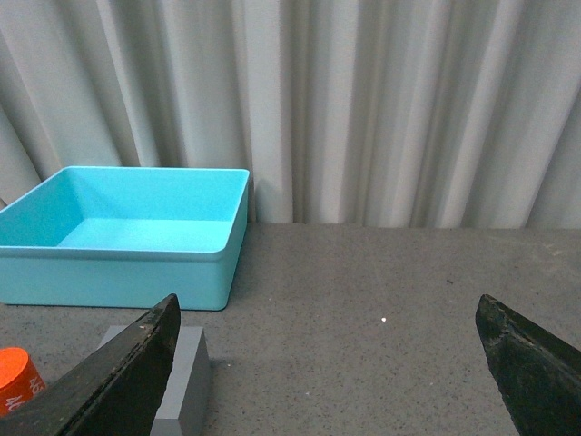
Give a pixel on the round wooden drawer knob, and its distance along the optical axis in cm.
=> No round wooden drawer knob in view, so I can't say.
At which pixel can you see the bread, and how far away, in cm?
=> I don't see any bread in this image.
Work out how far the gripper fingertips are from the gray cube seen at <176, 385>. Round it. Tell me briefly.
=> Approximately 24 centimetres.
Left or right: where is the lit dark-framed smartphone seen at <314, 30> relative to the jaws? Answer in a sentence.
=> No lit dark-framed smartphone in view, so I can't say.
